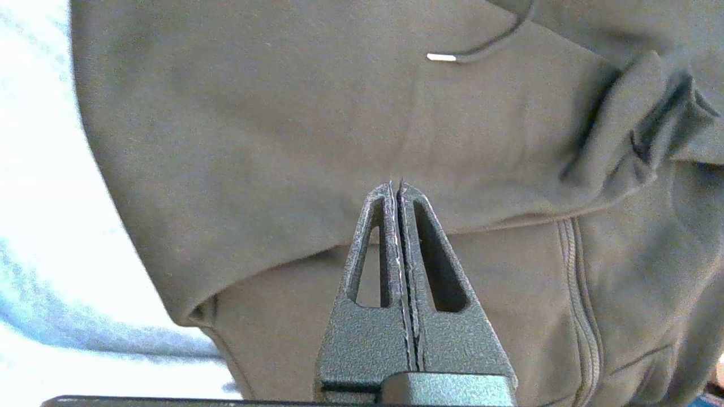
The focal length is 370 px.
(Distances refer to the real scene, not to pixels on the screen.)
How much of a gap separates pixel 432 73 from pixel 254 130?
11.9cm

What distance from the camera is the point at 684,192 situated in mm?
350

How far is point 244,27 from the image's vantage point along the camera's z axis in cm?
19.1

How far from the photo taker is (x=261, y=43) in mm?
193

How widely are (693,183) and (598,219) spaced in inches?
5.40

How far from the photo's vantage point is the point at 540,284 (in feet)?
0.913

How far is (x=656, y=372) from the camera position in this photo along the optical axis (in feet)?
1.098

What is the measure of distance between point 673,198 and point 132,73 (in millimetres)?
442

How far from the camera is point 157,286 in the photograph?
0.547 feet

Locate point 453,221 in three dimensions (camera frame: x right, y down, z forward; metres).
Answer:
(0.058, 0.008, 0.236)

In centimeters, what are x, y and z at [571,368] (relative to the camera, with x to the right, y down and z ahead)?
(16.5, 12.7, 28.8)

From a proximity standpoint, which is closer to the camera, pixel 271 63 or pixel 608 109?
pixel 271 63

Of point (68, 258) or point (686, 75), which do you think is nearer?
point (68, 258)

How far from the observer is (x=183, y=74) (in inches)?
7.10

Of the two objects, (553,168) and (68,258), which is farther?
(553,168)

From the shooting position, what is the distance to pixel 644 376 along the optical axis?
0.336m

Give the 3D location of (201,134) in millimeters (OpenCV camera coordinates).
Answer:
(-81, -37, 184)

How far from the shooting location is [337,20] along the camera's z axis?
0.693 feet

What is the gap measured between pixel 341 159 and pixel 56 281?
0.157 meters

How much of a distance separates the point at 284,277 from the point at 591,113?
0.888 feet

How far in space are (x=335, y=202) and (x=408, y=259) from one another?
123mm
